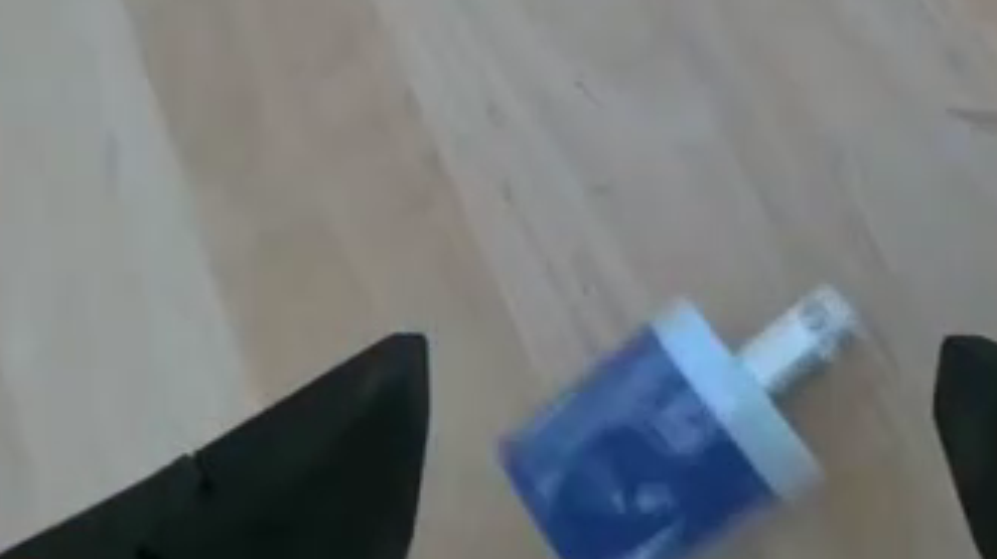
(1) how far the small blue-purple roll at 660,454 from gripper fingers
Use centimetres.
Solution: 2.1 cm
